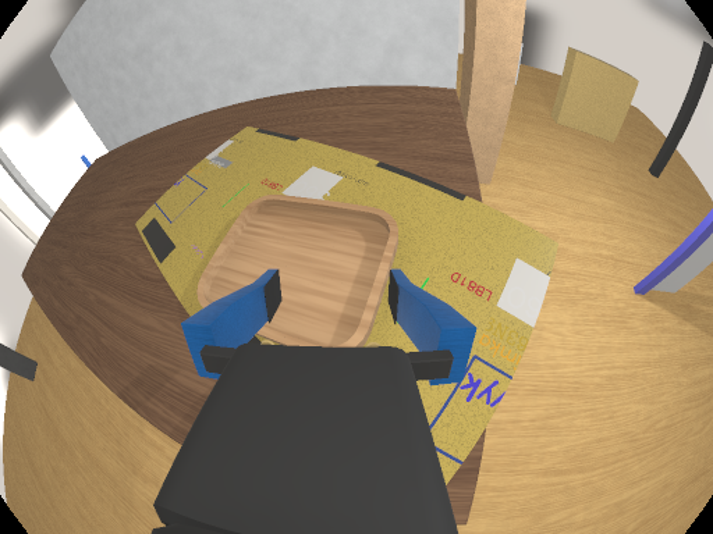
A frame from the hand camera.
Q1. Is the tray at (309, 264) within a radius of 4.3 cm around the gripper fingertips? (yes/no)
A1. No

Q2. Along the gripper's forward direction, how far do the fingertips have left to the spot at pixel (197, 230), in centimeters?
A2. 14.0 cm

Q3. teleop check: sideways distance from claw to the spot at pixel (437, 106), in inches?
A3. Right by 6.1 in

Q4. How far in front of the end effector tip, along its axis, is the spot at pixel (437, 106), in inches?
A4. 11.3 in

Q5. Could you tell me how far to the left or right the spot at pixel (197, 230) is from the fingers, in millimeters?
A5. Left by 179 mm

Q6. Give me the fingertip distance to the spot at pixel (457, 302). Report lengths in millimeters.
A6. 102 mm

